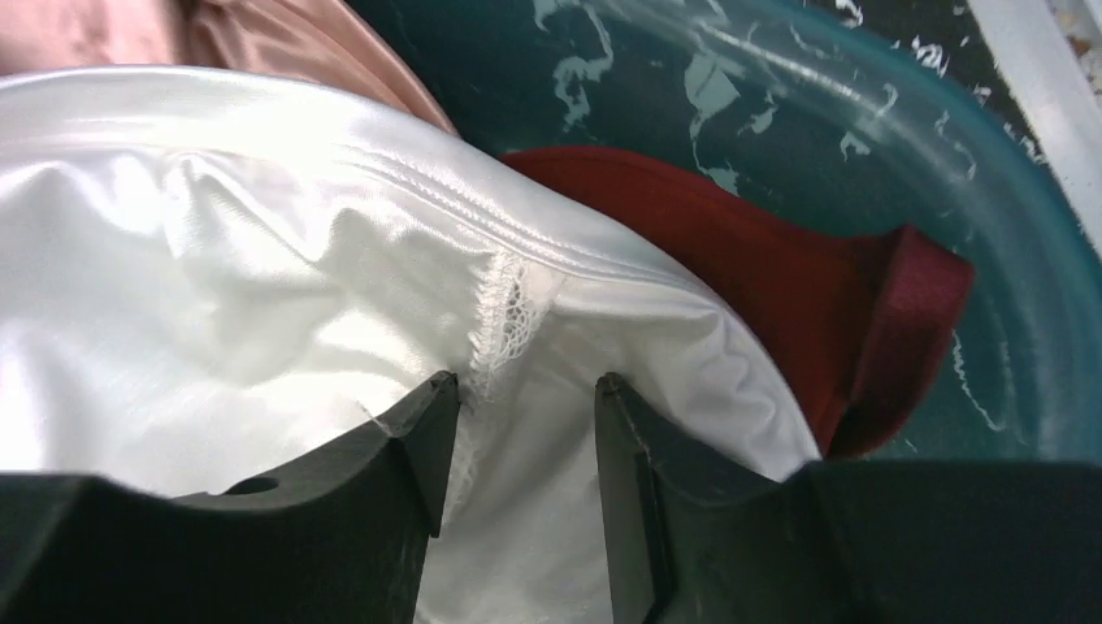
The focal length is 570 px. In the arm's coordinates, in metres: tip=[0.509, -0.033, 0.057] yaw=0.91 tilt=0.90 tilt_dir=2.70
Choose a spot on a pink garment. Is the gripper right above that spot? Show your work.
Pink garment: at (304, 39)
Where the gripper would land: (522, 384)
Error right in the image: about -0.059 m
Error up in the image: about 0.095 m
Image right, in the arm's axes = (cos(yaw), sin(yaw)) = (cos(0.91), sin(0.91)) = (0.614, 0.790)
Image up, in the arm's axes = (-sin(yaw), cos(yaw)) = (-0.790, 0.614)
Move = error right * image right + error up * image up = -0.059 * (0.614, 0.790) + 0.095 * (-0.790, 0.614) = (-0.111, 0.012) m
Goal = tip + move = (0.509, -0.033) + (-0.111, 0.012) = (0.398, -0.021) m
Distance to move = sqrt((-0.111)^2 + 0.012^2) = 0.112 m
Lined up (within 0.02 m)? 0.112 >= 0.02, so no
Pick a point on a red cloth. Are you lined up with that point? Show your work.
Red cloth: at (847, 304)
Where the gripper would land: (522, 384)
Error right in the image: about 0.078 m
Error up in the image: about 0.020 m
Image right, in the arm's axes = (cos(yaw), sin(yaw)) = (cos(0.91), sin(0.91)) = (0.614, 0.790)
Image up, in the arm's axes = (-sin(yaw), cos(yaw)) = (-0.790, 0.614)
Move = error right * image right + error up * image up = 0.078 * (0.614, 0.790) + 0.020 * (-0.790, 0.614) = (0.032, 0.074) m
Goal = tip + move = (0.509, -0.033) + (0.032, 0.074) = (0.541, 0.041) m
Distance to move = sqrt(0.032^2 + 0.074^2) = 0.081 m
Lined up (within 0.02 m)? 0.081 >= 0.02, so no
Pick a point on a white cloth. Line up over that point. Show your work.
White cloth: at (273, 252)
Where the gripper would land: (522, 384)
Error right in the image: about -0.056 m
Error up in the image: about 0.034 m
Image right, in the arm's axes = (cos(yaw), sin(yaw)) = (cos(0.91), sin(0.91)) = (0.614, 0.790)
Image up, in the arm's axes = (-sin(yaw), cos(yaw)) = (-0.790, 0.614)
Move = error right * image right + error up * image up = -0.056 * (0.614, 0.790) + 0.034 * (-0.790, 0.614) = (-0.061, -0.023) m
Goal = tip + move = (0.509, -0.033) + (-0.061, -0.023) = (0.448, -0.056) m
Distance to move = sqrt((-0.061)^2 + (-0.023)^2) = 0.065 m
Lined up already (within 0.02 m)? 0.065 >= 0.02, so no
